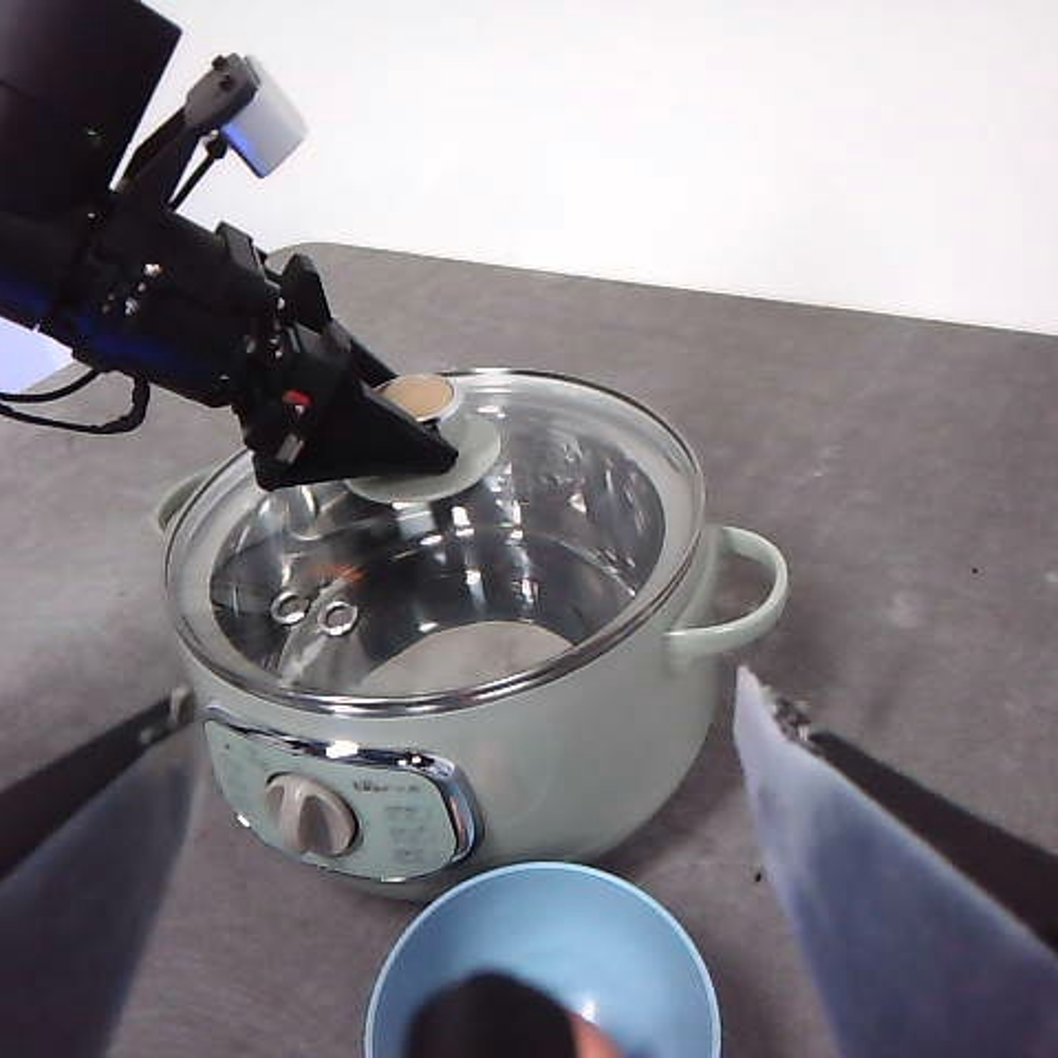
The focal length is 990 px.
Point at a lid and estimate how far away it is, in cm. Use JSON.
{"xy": [378, 594], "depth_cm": 51.9}
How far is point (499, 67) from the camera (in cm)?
85.6
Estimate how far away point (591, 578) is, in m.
0.505
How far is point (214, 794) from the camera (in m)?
0.505
